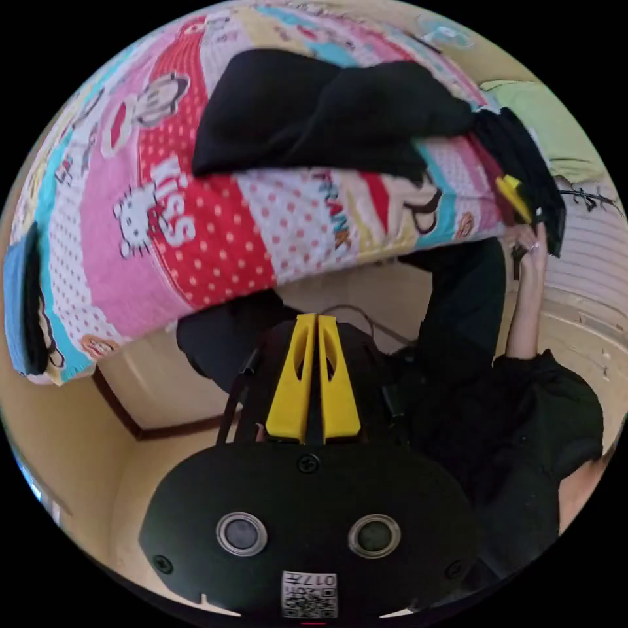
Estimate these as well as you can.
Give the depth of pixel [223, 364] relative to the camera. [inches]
9.1 in
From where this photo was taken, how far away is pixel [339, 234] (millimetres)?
228 mm
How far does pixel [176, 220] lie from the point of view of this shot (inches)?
6.0 in
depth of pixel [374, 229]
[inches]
9.4 in
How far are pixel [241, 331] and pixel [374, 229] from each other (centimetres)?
23.4 cm
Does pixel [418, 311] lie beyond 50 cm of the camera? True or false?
true
